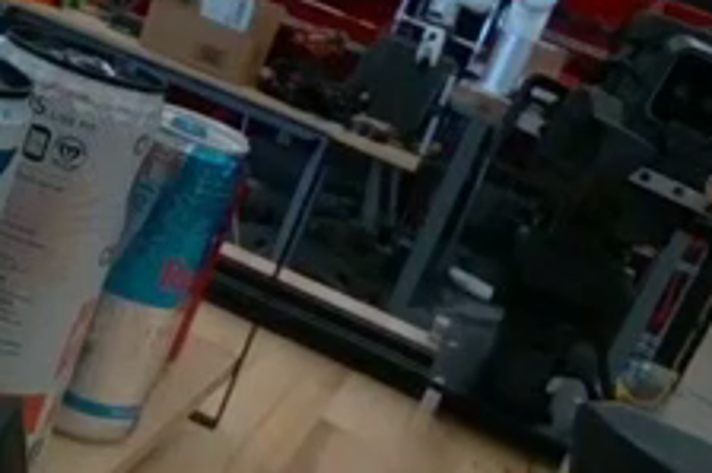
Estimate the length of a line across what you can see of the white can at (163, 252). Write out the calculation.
True size ≈ 13.7 cm
Opposite edges: (99, 439), (210, 121)
Size in the image = √((210 − 99)² + (439 − 121)²) = 337 px
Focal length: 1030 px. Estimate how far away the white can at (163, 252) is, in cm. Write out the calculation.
Distance = focal length × true size / size in the image = 1030 × 13.7 / 337 = 41.9 cm
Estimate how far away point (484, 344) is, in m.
0.801
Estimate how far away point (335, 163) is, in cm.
352.4
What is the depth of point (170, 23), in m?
3.222
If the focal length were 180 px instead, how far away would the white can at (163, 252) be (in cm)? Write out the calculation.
Distance = focal length × true size / size in the image = 180 × 13.7 / 337 = 7.3 cm
